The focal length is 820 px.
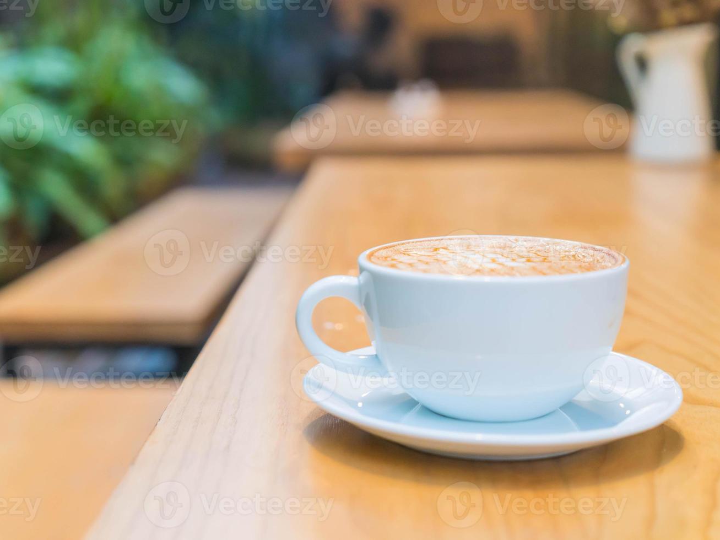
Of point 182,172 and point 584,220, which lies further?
point 182,172

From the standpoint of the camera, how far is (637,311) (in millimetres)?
618

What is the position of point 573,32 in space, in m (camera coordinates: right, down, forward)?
(1.28, -1.42, 4.94)

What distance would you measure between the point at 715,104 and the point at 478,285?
8.88 ft

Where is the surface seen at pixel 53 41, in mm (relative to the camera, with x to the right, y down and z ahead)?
(-1517, -1129, 4063)

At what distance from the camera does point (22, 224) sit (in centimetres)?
357

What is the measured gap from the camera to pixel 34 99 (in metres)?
3.48

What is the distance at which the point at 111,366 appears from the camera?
2.55 metres

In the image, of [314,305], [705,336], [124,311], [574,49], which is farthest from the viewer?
[574,49]

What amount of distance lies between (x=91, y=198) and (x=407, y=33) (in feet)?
7.72

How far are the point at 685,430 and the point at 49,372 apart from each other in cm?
240

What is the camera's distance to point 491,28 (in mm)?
5142

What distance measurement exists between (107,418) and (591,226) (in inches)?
25.3

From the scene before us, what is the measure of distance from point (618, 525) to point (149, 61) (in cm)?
452

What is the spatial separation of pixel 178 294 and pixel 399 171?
47cm

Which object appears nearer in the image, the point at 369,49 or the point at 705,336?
the point at 705,336

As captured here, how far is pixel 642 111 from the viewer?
1.61 m

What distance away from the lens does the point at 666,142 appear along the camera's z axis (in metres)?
1.54

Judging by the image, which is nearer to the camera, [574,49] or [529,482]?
[529,482]

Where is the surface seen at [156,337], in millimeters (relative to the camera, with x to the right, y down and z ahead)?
(-349, 116, 1411)

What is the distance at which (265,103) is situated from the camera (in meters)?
5.51

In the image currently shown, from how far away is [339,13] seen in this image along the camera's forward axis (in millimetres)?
5206

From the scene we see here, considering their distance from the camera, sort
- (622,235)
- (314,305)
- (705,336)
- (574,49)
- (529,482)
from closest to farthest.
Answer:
(529,482) < (314,305) < (705,336) < (622,235) < (574,49)
